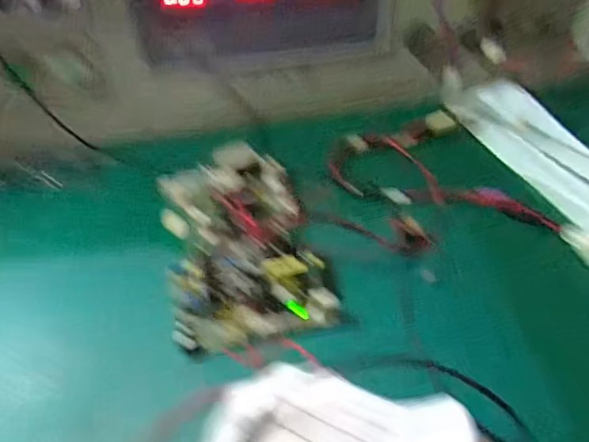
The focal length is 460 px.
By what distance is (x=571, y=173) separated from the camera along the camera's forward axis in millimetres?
481

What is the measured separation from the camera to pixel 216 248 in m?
0.41

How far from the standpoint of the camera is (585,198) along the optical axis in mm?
459

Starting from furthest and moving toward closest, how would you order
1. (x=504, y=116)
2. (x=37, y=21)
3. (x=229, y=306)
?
1. (x=504, y=116)
2. (x=37, y=21)
3. (x=229, y=306)

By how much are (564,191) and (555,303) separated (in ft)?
0.43

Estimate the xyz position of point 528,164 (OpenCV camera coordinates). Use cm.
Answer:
(27.4, -6.6, 54.1)

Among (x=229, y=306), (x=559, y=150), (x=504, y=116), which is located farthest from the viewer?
(x=504, y=116)

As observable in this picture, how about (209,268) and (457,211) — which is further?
(457,211)

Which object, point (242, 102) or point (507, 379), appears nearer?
point (507, 379)

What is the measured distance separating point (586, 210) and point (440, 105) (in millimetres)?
182

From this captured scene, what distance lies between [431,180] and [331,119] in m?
0.17

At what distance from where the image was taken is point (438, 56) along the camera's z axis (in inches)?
19.73

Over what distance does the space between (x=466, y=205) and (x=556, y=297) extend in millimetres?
115

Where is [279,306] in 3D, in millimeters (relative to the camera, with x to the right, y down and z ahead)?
(-12, 69, 370)

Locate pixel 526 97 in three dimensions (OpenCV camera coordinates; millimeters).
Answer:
(272, -146, 543)

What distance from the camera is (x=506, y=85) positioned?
0.56m

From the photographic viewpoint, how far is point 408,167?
491mm

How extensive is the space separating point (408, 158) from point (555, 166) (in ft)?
0.54

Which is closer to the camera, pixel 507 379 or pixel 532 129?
pixel 507 379

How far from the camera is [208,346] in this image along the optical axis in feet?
1.16

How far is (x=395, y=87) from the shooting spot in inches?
21.25

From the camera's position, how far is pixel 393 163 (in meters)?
0.50

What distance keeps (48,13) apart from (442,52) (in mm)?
401
